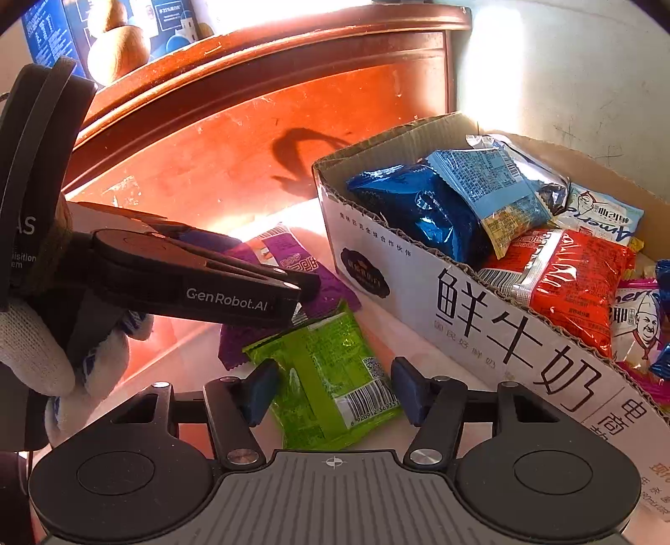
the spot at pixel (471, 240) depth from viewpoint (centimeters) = 16.0
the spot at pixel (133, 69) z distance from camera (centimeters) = 16.3
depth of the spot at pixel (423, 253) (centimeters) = 12.8
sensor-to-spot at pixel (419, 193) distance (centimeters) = 15.8
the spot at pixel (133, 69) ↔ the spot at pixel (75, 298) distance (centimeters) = 20.1
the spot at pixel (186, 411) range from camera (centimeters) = 8.2
